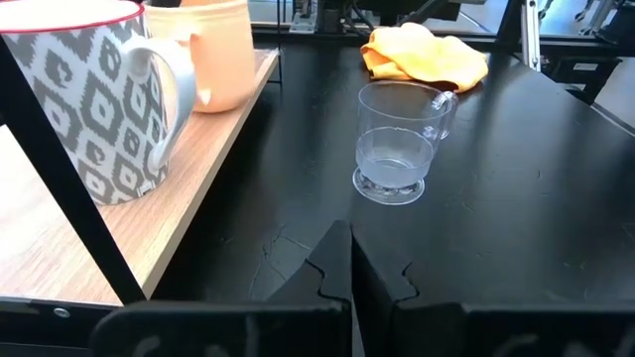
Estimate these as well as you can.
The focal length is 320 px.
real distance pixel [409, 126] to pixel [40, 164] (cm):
21.2
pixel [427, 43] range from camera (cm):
53.2
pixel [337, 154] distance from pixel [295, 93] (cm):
15.8
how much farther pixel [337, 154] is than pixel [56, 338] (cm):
17.1
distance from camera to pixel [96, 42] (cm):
14.6
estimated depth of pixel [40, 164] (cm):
9.7
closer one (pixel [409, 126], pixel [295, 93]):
pixel [409, 126]
